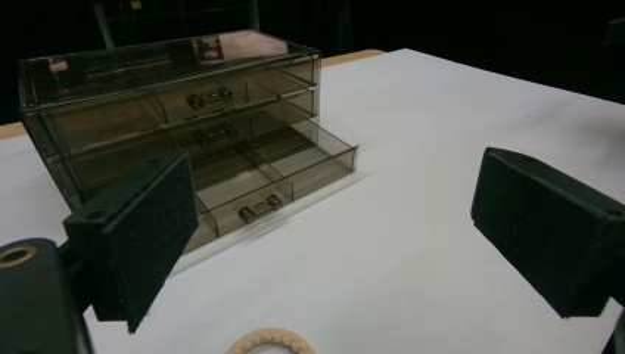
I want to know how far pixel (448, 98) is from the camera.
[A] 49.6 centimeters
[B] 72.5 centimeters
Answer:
[A]
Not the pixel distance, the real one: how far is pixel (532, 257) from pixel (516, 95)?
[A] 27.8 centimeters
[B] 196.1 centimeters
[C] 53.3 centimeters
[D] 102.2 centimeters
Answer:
[C]
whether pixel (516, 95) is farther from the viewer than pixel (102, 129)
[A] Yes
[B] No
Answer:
[A]
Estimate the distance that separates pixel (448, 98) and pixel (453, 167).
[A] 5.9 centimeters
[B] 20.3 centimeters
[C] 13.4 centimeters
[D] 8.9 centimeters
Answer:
[B]
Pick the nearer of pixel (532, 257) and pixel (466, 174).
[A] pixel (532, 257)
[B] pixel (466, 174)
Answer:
[A]
